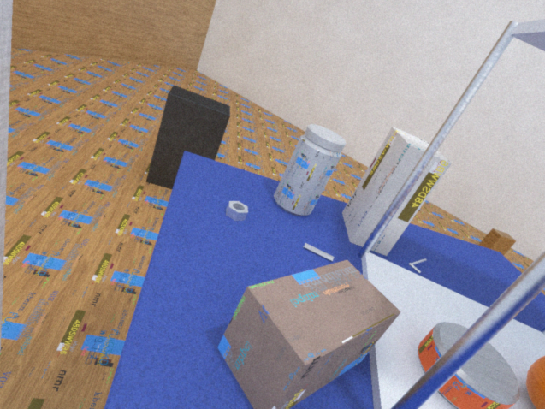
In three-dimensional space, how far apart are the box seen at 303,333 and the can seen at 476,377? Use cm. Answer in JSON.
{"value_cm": 18.3}
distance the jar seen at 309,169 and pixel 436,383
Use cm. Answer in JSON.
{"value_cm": 31.1}
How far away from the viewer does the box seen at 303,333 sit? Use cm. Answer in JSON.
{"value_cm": 22.7}
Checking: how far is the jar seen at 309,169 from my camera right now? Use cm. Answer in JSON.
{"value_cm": 48.1}
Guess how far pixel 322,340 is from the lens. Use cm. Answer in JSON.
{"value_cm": 22.8}
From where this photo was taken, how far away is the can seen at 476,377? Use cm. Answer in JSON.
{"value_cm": 29.7}
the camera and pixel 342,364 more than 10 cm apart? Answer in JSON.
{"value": true}
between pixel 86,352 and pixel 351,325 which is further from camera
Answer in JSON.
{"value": "pixel 86,352"}
